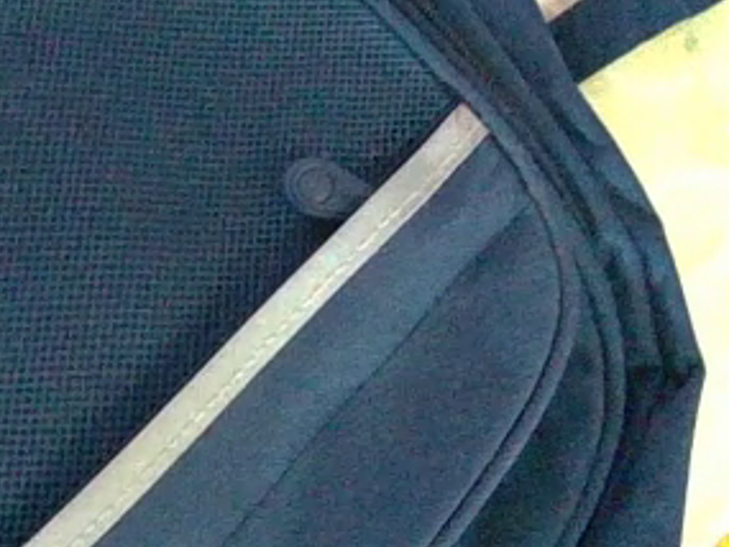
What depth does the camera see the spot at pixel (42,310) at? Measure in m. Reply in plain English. The camera sees the spot at pixel (42,310) at a depth of 0.206 meters.
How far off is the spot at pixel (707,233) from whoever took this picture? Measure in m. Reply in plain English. From where the picture was taken, the spot at pixel (707,233) is about 0.356 meters away.
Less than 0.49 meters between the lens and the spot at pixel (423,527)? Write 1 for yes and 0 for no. 1
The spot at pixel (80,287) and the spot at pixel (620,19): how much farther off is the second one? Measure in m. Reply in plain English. Along the optical axis, the spot at pixel (620,19) is offset behind the spot at pixel (80,287) by 0.142 meters.
